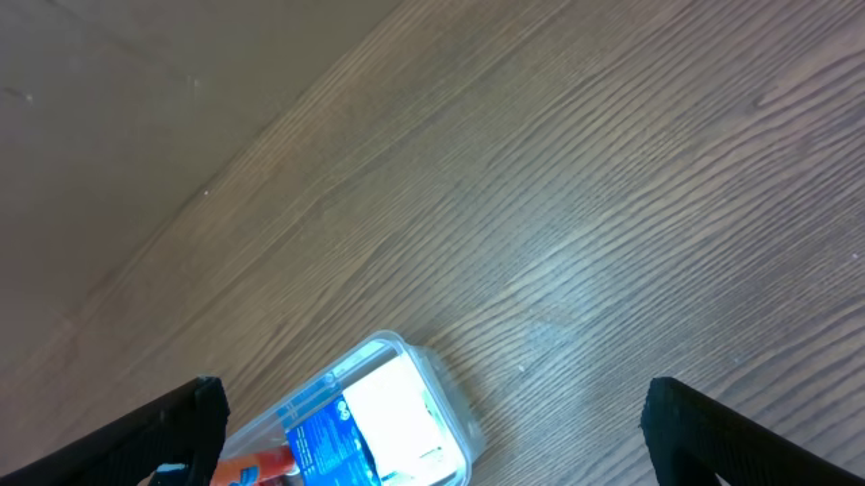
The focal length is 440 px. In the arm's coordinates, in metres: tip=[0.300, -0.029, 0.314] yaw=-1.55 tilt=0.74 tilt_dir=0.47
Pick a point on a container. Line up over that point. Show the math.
Container: at (295, 412)
Going straight down, the gripper lands at: (563, 358)
Offset right in the image ≈ -0.250 m
Offset up in the image ≈ -0.055 m
Image right, in the arm's axes = (cos(yaw), sin(yaw)) = (cos(-1.55), sin(-1.55)) = (0.021, -1.000)
Image up, in the arm's axes = (-sin(yaw), cos(yaw)) = (1.000, 0.021)
Move = offset right × image right + offset up × image up = -0.250 × (0.021, -1.000) + (-0.055) × (1.000, 0.021) = (-0.060, 0.249) m
New position = tip + move = (0.300, -0.029) + (-0.060, 0.249) = (0.240, 0.220) m
Length of the move = √((-0.060)² + 0.249²) = 0.256 m
Lined up before the move (within 0.02 m)? 0.256 ≥ 0.02, so no
